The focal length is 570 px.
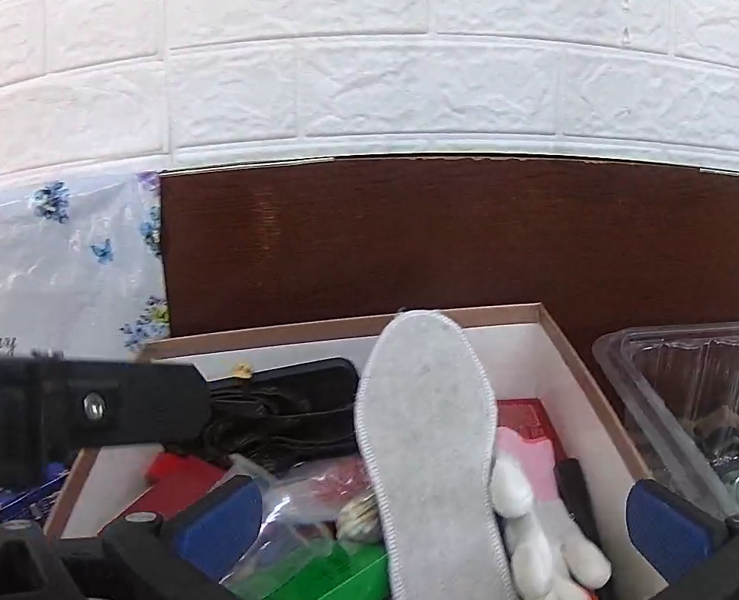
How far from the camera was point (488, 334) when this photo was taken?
1.351 feet

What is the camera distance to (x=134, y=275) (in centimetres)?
40.3

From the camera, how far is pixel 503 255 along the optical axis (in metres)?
0.402

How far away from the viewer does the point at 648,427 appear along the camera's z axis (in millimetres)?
271

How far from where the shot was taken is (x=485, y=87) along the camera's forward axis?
0.399 meters

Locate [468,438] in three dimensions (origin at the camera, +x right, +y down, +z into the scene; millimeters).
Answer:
(50, 71, 285)

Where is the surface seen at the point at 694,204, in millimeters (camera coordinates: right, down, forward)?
(245, -78, 383)

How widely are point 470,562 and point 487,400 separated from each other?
0.091 meters

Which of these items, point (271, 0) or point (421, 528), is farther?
point (271, 0)

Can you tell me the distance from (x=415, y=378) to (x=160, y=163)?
259 millimetres

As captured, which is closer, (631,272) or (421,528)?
(421,528)

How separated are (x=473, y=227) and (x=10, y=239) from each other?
1.185 ft

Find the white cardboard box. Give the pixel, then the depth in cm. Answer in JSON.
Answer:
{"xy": [569, 368], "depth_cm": 34.7}

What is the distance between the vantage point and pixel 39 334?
1.389 feet

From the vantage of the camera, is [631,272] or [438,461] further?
[631,272]

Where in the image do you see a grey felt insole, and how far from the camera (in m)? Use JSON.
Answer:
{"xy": [430, 461], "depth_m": 0.277}

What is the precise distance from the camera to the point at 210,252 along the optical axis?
40.2 cm

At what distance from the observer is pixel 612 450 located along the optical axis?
27.7 centimetres

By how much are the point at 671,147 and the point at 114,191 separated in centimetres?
43.5
